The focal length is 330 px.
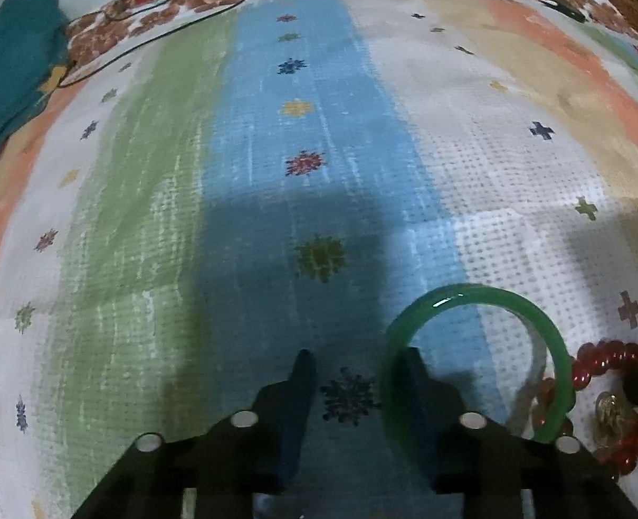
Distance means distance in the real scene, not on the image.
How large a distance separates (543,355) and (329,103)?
0.589ft

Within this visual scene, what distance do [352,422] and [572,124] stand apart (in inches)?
9.22

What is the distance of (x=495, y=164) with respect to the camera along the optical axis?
0.480ft

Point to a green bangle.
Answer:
[557,350]

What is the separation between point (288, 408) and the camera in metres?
0.08

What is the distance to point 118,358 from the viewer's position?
0.406 feet

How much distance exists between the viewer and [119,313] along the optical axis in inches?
5.31

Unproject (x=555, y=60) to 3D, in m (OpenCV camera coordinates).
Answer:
(0.226, -0.208, 0.214)

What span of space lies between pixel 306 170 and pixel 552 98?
20.1 cm

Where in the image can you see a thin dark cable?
(175,30)

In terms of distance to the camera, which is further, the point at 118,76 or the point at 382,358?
the point at 118,76

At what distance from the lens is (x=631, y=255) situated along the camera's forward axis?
11.1 centimetres

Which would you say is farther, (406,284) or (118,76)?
(118,76)

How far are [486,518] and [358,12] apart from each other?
1.274 ft

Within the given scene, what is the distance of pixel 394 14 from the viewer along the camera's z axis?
0.873 ft

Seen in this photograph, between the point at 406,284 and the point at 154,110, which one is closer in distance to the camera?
the point at 406,284

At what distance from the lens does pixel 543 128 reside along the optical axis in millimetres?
157

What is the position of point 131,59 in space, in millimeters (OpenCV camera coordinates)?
(-238, -246, 294)

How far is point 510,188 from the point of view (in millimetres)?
138
